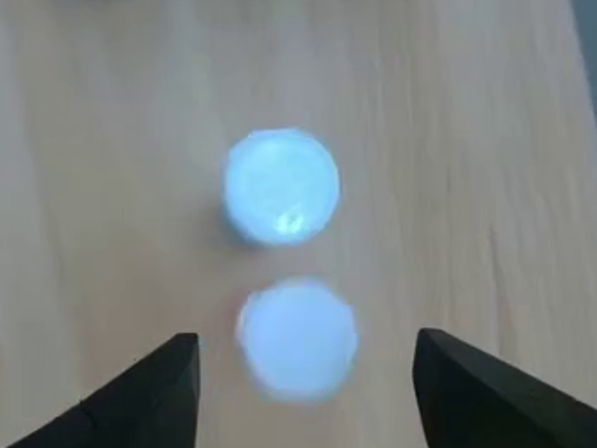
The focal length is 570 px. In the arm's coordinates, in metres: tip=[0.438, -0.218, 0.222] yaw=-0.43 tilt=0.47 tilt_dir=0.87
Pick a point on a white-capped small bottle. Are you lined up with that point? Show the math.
White-capped small bottle: at (297, 342)
Going straight down, the gripper lands at: (288, 349)
Error right in the image ≈ 0.003 m
Error up in the image ≈ 0.001 m
Image right, in the arm's axes = (cos(yaw), sin(yaw)) = (cos(-0.43), sin(-0.43)) = (0.909, -0.417)
Image up, in the arm's axes = (-sin(yaw), cos(yaw)) = (0.417, 0.909)
Move = error right × image right + error up × image up = 0.003 × (0.909, -0.417) + 0.001 × (0.417, 0.909) = (0.003, 0.000) m
Goal = tip + move = (0.438, -0.218) + (0.003, 0.000) = (0.441, -0.218) m
Length of the move = √(0.003² + 0.000²) = 0.003 m
Lined up (within 0.02 m)? 0.003 < 0.02, so yes
